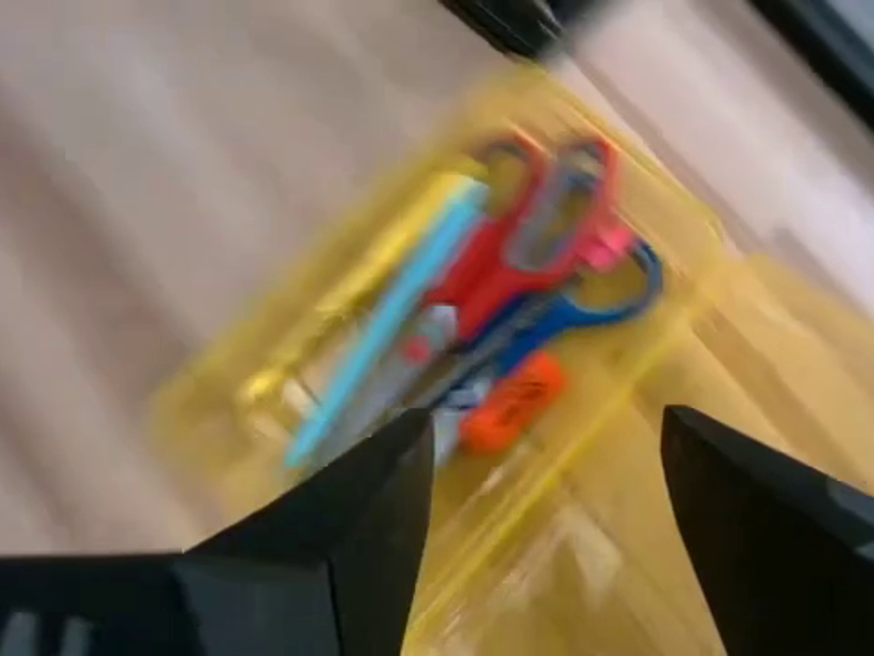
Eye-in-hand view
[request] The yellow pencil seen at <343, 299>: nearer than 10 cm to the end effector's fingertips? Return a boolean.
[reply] false
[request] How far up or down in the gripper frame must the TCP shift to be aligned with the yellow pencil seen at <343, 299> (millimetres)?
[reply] Move the gripper 23 mm down.
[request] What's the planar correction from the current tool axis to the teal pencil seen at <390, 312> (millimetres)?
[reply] You'd move 57 mm to the left and 26 mm down.
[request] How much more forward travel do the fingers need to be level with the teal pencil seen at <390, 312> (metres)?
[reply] 0.140 m from the fingertips.
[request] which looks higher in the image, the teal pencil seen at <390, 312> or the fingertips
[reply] The teal pencil seen at <390, 312> is higher in the image.
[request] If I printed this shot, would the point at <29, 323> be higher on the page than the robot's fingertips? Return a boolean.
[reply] True.
